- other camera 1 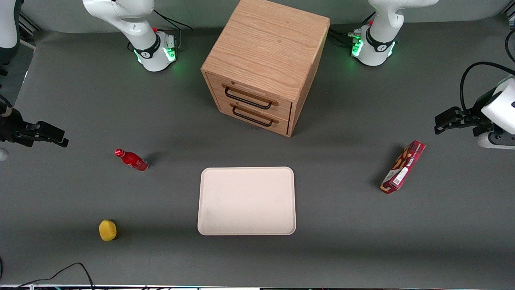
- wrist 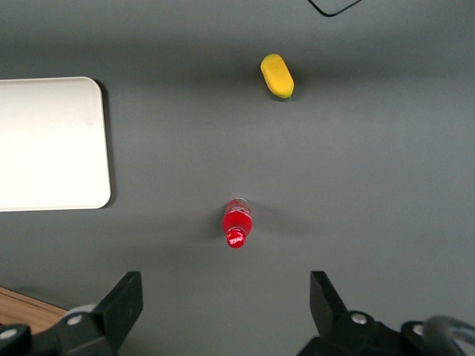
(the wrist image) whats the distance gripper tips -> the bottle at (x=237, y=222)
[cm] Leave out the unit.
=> 30.5
